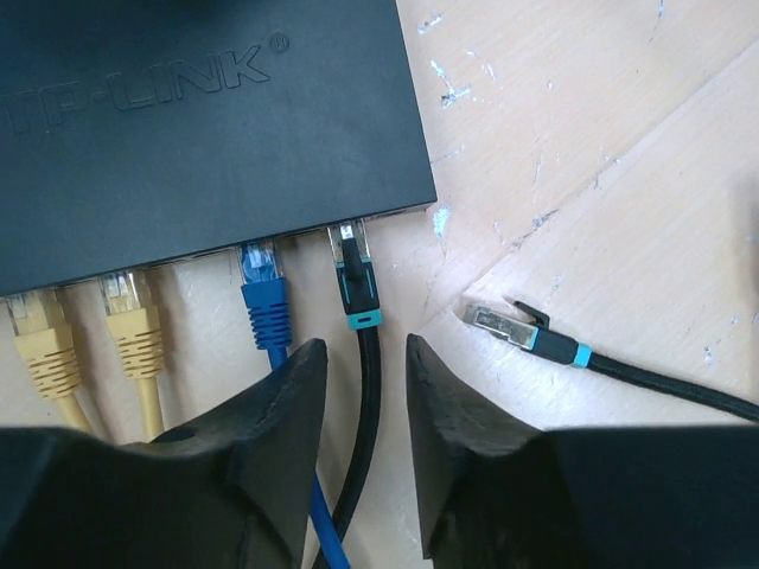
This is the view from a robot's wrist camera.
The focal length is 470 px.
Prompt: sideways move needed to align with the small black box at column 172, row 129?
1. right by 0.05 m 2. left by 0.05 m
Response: 2

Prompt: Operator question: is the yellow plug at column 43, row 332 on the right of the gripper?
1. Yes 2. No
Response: 2

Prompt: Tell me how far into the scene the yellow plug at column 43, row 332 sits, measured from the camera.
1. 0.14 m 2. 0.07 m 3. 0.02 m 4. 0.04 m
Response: 1

